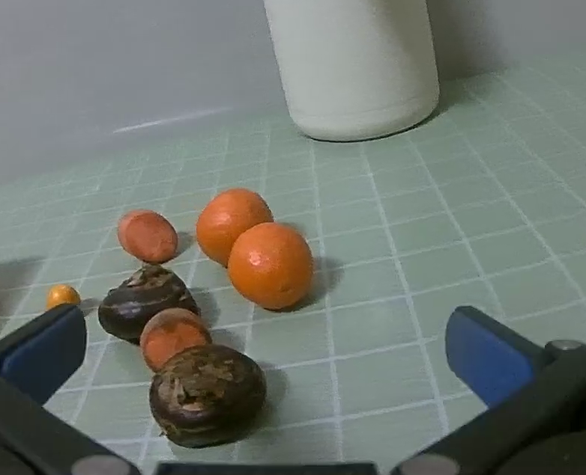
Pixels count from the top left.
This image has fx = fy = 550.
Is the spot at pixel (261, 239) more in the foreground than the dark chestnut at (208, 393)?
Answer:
no
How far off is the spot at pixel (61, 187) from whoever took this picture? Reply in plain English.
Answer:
In this image, the depth of the spot at pixel (61, 187) is roughly 48.4 centimeters.
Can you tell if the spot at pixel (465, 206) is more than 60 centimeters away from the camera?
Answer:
no
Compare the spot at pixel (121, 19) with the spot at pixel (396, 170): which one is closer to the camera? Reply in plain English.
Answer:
Looking at the spot at pixel (121, 19) and the spot at pixel (396, 170), the camera sits closer to the spot at pixel (396, 170).
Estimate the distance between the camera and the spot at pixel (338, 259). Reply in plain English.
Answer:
The depth of the spot at pixel (338, 259) is 28.9 centimeters.
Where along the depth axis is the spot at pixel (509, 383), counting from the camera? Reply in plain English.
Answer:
Along the camera's viewing axis, the spot at pixel (509, 383) is 10.1 centimeters out.
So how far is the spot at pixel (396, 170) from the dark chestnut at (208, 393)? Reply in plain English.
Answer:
A string stretched from the spot at pixel (396, 170) to the dark chestnut at (208, 393) would measure 22.5 centimeters.
